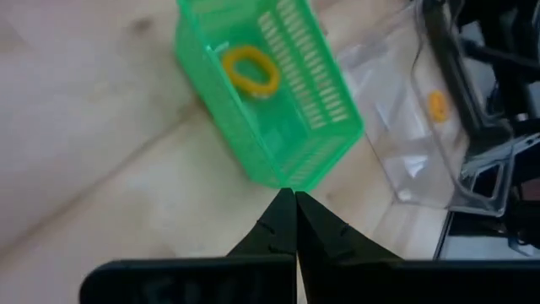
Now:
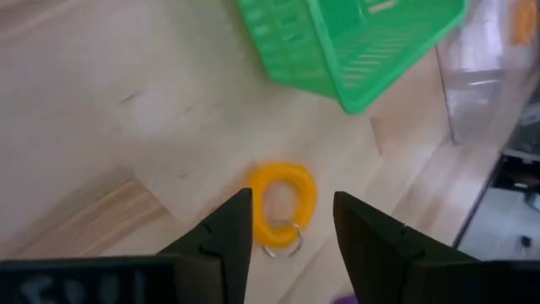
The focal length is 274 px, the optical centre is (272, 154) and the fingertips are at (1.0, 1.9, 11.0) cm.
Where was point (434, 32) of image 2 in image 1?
[349, 138]
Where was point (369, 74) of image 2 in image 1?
[315, 166]
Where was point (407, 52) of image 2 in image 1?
[337, 151]
